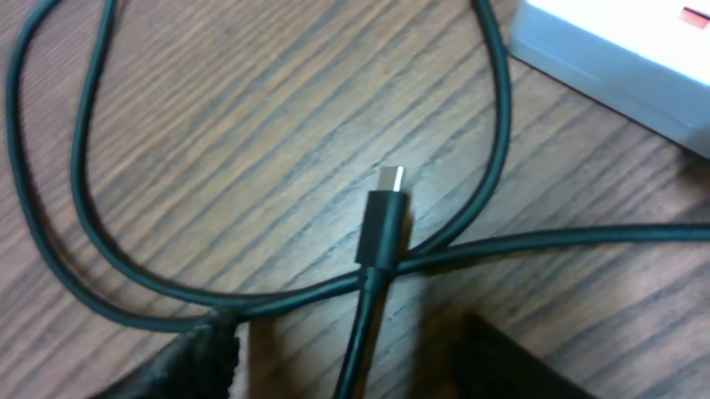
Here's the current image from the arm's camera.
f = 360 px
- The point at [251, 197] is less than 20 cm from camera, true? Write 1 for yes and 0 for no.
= 1
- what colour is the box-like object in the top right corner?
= White, with a small red mark
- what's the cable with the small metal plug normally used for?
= Charging or connecting a device
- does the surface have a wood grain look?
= Yes, it has a visible wood grain.
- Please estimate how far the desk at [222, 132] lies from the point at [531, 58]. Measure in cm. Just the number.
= 10.4
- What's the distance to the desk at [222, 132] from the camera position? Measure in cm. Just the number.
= 13.0
